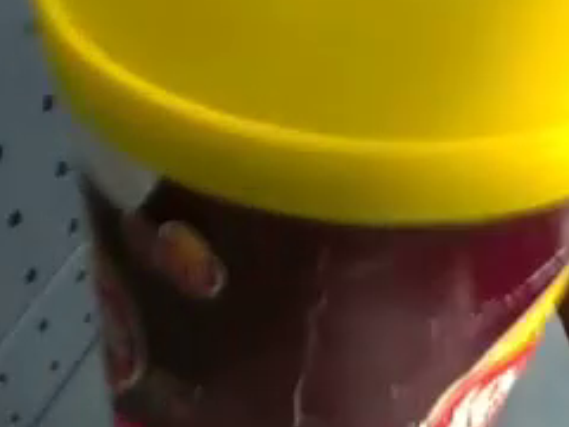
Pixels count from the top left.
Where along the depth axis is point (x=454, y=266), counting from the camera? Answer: The photo places point (x=454, y=266) at a depth of 7.9 centimetres.
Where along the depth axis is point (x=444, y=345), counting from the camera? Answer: The photo places point (x=444, y=345) at a depth of 8.9 centimetres.
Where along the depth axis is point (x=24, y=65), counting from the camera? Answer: The photo places point (x=24, y=65) at a depth of 20.7 centimetres.
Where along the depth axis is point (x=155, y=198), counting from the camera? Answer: The photo places point (x=155, y=198) at a depth of 7.8 centimetres.
